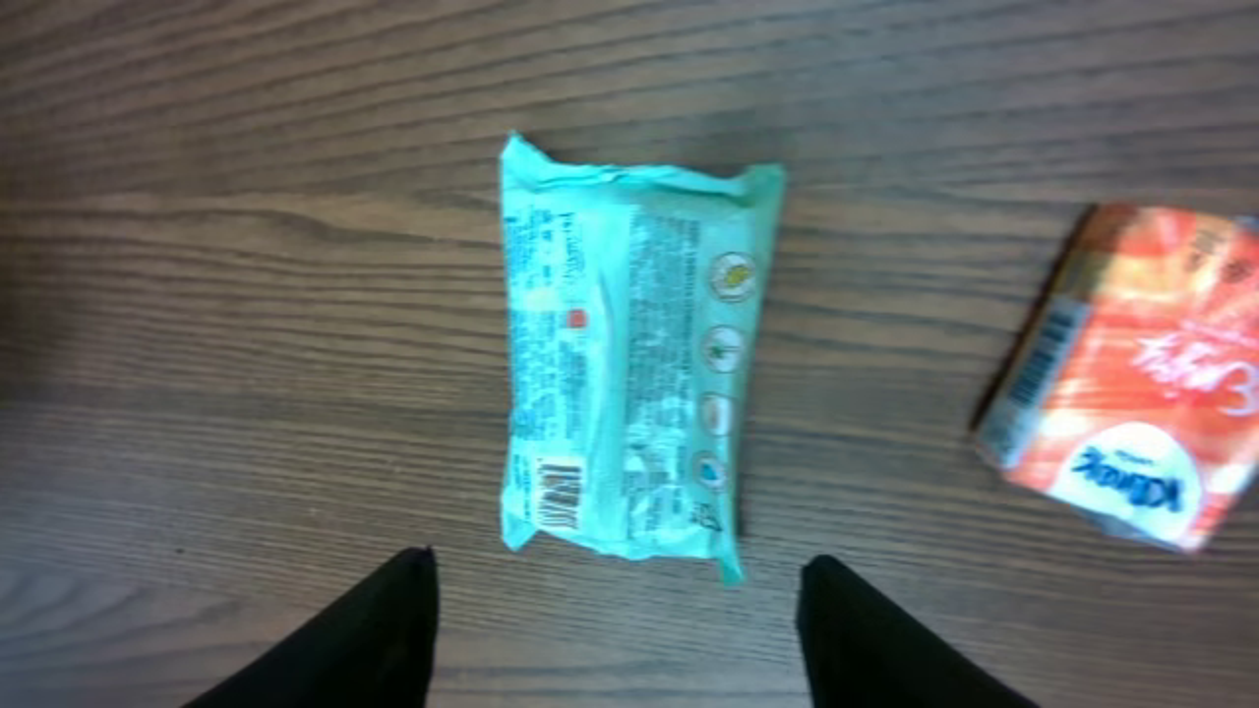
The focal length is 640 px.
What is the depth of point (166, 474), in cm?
25.6
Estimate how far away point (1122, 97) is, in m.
0.161
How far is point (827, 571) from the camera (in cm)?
8.4
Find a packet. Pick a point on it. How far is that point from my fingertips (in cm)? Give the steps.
Where the fingertips would meet: at (622, 585), depth ≈ 9.5 cm
Packet: at (640, 242), depth ≈ 16.8 cm
Ahead = object depth - fingertip depth = 16.8 - 9.5 = 7.3 cm
Right of the fingertips ≈ 0.4 cm
Down from the fingertips ≈ -6.3 cm
Distance = sqrt(ahead^2 + right^2 + down^2) = sqrt(7.3^2 + 0.4^2 + (-6.3)^2) = 9.7 cm
